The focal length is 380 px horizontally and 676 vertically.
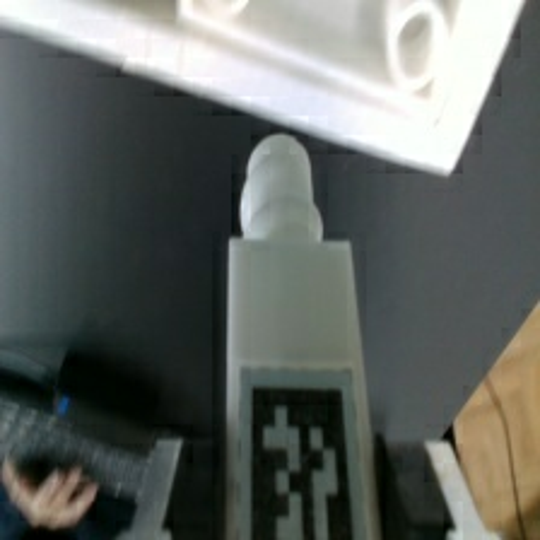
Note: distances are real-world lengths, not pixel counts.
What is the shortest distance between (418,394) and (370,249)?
0.507 ft

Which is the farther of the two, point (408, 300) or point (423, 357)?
point (423, 357)

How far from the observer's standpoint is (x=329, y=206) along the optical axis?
1.059 ft

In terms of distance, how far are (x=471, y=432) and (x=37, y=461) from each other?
74.77 inches

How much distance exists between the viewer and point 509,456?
1.970 m

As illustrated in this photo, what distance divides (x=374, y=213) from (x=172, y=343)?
23.2 cm

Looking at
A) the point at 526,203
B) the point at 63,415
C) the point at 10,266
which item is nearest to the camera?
the point at 526,203

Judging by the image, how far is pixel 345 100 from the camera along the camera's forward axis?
0.245 metres

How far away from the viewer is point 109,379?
1.501ft

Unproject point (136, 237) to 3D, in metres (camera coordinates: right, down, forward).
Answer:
(-0.127, -0.015, 0.351)

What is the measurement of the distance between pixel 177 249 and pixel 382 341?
0.214m

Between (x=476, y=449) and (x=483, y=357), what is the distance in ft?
5.885

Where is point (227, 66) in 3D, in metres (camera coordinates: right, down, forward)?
(-0.029, -0.070, 0.239)

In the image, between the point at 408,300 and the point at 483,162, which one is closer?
the point at 483,162

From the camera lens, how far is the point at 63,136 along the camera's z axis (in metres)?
0.305

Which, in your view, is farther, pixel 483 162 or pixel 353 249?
pixel 353 249

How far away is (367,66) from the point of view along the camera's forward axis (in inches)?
9.75

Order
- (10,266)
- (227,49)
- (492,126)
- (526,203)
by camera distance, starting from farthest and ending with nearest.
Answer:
(10,266)
(526,203)
(492,126)
(227,49)

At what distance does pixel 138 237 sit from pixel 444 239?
27.4 cm

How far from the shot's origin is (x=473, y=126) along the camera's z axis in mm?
282

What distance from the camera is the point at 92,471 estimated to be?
0.517 metres

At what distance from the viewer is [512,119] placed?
278 mm

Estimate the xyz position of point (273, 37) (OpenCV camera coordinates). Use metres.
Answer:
(0.000, -0.080, 0.238)
